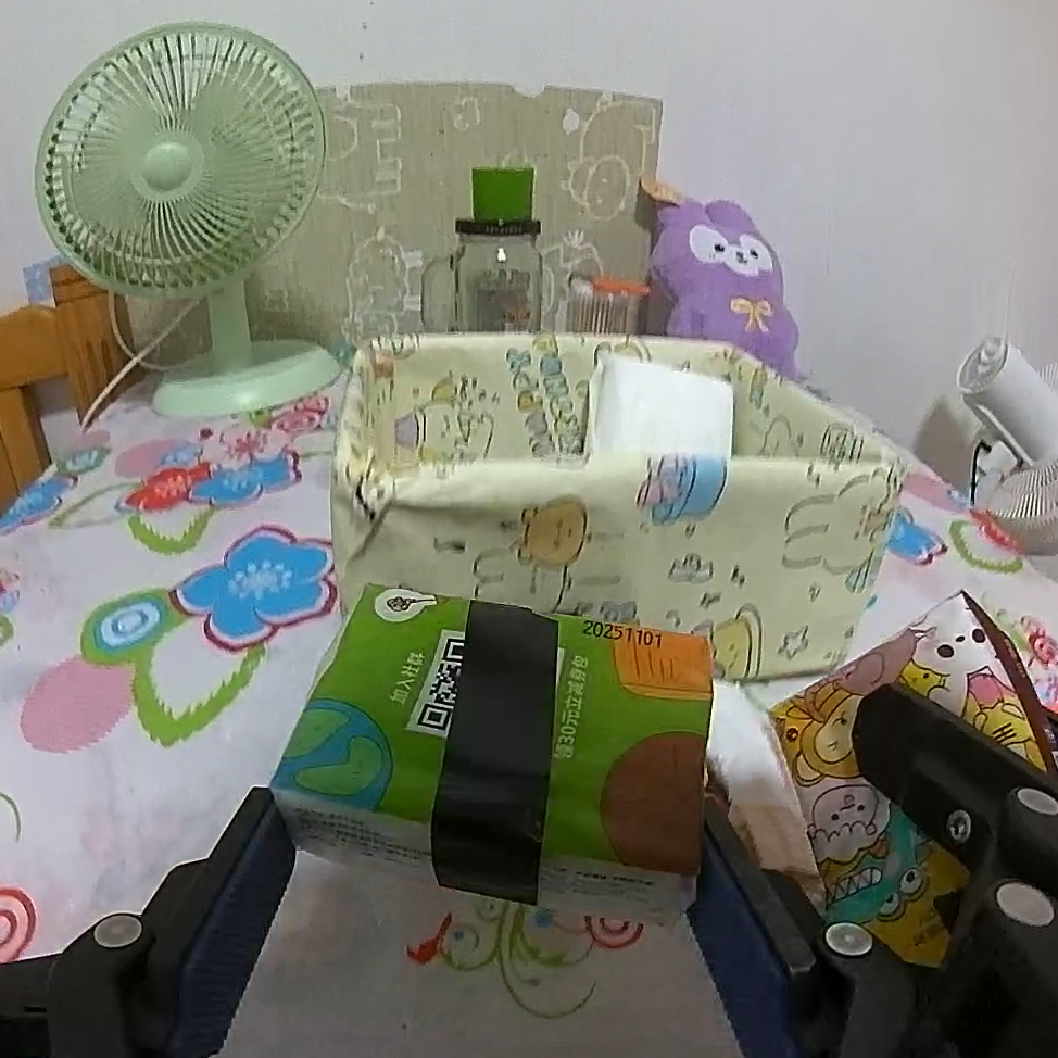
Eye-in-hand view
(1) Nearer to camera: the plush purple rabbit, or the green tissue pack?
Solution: green tissue pack
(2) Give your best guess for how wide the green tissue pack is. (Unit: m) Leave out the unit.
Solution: 0.070
